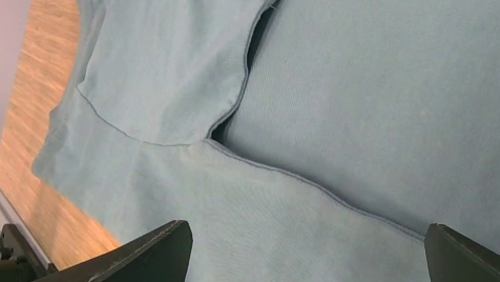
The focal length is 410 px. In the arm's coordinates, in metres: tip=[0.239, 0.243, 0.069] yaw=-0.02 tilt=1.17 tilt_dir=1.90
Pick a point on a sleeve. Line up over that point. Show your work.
Sleeve: pixel (169, 39)
Where the gripper would land: (379, 240)
Gap right in the picture ≈ -0.173 m
Gap up in the picture ≈ 0.156 m
Picture right, in the arm's axes = (cos(yaw), sin(yaw)) = (cos(-0.02), sin(-0.02)) = (1.000, -0.020)
Picture up, in the arm's axes = (-sin(yaw), cos(yaw)) = (0.020, 1.000)
Move = gap right × picture right + gap up × picture up = -0.173 × (1.000, -0.020) + 0.156 × (0.020, 1.000) = (-0.170, 0.159) m
Target = tip + move = (0.239, 0.243) + (-0.170, 0.159) = (0.069, 0.402) m
Distance to move = √((-0.170)² + 0.159²) = 0.233 m
Lined up already (within 0.02 m)? 0.233 ≥ 0.02, so no
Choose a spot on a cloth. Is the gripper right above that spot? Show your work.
Cloth: pixel (448, 92)
Where the gripper would land: (379, 240)
Gap right in the picture ≈ 0.037 m
Gap up in the picture ≈ 0.063 m
Picture right, in the arm's axes = (cos(yaw), sin(yaw)) = (cos(-0.02), sin(-0.02)) = (1.000, -0.020)
Picture up, in the arm's axes = (-sin(yaw), cos(yaw)) = (0.020, 1.000)
Move = gap right × picture right + gap up × picture up = 0.037 × (1.000, -0.020) + 0.063 × (0.020, 1.000) = (0.038, 0.062) m
Target = tip + move = (0.239, 0.243) + (0.038, 0.062) = (0.277, 0.305) m
Distance to move = √(0.038² + 0.062²) = 0.073 m
Lined up (within 0.02 m)? 0.073 ≥ 0.02, so no
